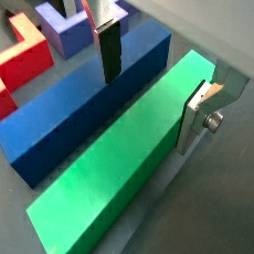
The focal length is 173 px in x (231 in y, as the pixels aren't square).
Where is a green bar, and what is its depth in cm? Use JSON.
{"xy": [112, 182], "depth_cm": 12.6}
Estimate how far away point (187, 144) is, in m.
0.131
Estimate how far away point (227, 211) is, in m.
0.100
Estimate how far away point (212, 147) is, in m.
0.152
